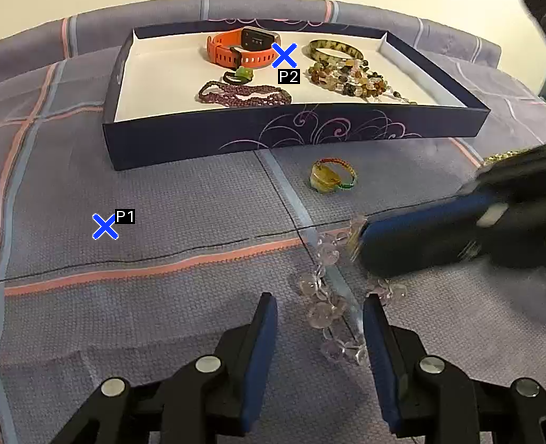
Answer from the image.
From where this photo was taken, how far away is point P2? 29.4 centimeters
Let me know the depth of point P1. 14.5 centimeters
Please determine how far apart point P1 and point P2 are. 24.2 centimeters
